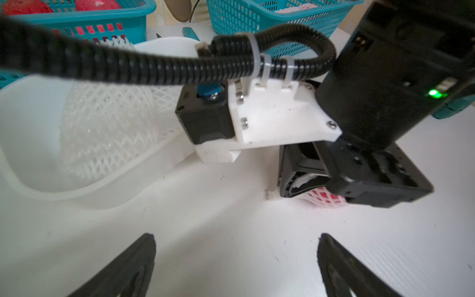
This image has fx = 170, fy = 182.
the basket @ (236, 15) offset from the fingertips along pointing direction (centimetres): 34.0
